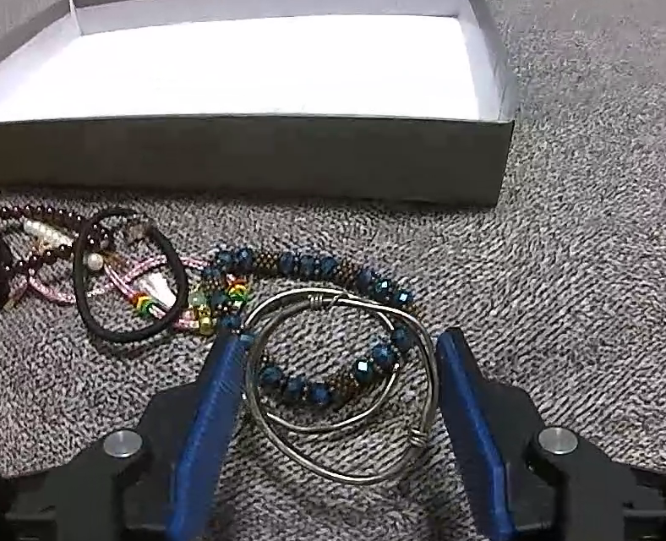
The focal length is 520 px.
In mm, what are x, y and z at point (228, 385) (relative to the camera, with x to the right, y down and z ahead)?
(-21, 24, 103)

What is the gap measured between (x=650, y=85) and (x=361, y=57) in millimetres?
170

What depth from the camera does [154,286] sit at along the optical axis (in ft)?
0.53

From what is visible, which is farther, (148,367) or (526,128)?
(526,128)

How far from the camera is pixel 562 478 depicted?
0.07 meters

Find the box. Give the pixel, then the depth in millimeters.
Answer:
(207,159), 186 millimeters

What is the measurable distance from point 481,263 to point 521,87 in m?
0.12

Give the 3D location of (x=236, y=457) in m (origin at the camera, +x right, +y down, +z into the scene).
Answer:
(-0.028, 0.055, 0.143)

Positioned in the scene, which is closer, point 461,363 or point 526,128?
point 461,363

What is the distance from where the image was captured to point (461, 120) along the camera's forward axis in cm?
16.4

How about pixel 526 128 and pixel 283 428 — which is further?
pixel 526 128

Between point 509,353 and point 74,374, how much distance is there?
0.14 m

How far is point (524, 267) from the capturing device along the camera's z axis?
165mm

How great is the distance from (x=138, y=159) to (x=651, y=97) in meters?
0.26

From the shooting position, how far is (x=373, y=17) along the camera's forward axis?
307 millimetres

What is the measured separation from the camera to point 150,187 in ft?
0.66

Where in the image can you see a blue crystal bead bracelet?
(317, 332)

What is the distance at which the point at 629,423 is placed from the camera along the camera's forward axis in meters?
0.14

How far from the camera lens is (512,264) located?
166 millimetres
